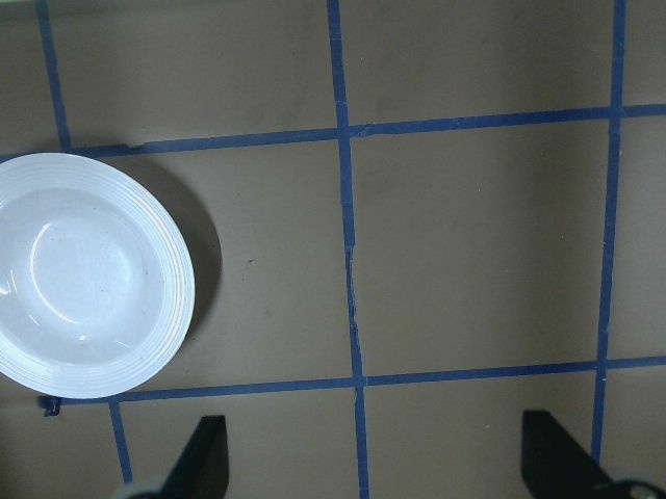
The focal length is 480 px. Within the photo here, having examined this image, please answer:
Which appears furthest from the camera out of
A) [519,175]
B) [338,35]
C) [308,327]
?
[308,327]

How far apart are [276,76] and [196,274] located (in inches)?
7.61

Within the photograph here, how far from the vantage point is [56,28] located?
0.40 m

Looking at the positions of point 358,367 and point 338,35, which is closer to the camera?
point 338,35

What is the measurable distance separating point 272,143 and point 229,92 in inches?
2.21

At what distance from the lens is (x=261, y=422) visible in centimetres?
48.3

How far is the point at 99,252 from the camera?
43.5 centimetres

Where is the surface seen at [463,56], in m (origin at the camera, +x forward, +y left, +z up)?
(0.407, -0.105, 0.161)

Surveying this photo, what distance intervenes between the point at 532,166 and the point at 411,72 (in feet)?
0.45

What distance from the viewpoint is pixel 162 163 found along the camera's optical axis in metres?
0.43

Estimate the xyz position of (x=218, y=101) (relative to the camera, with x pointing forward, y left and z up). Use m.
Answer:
(0.415, 0.105, 0.125)

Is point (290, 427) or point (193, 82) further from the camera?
point (290, 427)

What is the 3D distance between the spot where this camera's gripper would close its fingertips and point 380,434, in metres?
0.35

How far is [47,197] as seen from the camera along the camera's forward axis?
408mm

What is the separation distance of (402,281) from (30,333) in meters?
0.35

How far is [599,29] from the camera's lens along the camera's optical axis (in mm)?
401

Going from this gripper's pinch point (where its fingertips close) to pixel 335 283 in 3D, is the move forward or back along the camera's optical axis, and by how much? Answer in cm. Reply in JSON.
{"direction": "forward", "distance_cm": 29.1}

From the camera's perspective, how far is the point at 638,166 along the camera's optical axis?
427 mm

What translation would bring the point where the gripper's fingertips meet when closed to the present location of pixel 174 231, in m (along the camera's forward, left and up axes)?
(0.248, 0.151, 0.073)

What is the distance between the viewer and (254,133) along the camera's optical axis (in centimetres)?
42.1

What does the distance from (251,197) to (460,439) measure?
31.8cm

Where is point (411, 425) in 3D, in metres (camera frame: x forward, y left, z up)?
(0.483, -0.073, -0.181)

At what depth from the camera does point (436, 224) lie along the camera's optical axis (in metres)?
0.44

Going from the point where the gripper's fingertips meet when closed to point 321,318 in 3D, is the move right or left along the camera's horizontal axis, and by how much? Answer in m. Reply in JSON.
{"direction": "left", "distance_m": 0.028}

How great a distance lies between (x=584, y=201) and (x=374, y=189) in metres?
0.19

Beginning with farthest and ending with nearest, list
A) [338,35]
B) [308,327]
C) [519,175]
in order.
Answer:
[308,327] > [519,175] > [338,35]
